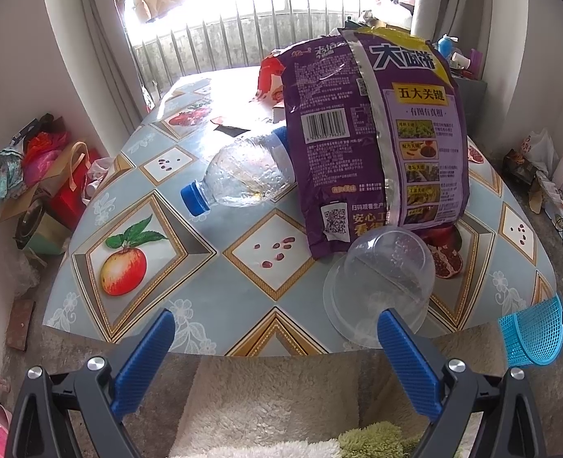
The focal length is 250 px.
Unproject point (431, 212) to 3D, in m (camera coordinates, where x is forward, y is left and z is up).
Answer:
(0.156, -0.106, 0.013)

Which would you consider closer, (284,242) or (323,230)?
(323,230)

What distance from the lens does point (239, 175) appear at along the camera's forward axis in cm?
21.4

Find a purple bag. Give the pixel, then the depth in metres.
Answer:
(375, 140), 0.143 metres

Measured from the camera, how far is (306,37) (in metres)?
1.766

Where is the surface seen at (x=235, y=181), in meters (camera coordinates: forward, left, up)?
(0.214, 0.039, 0.041)

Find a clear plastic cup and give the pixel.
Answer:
[386,283]

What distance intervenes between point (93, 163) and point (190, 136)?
97.2 cm

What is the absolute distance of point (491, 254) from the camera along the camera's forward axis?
19.5 centimetres

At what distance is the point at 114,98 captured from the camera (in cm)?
100.6

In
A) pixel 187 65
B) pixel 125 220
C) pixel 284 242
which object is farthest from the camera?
pixel 187 65

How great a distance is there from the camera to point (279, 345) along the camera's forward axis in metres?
0.171

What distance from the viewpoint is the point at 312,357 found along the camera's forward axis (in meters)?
0.164

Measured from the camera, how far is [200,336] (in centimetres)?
17.8

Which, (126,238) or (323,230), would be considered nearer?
(323,230)

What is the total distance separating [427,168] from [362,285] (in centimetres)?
8.9

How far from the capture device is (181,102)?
48.3 centimetres

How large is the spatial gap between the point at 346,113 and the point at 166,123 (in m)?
0.393

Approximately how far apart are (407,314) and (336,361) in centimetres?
6.1
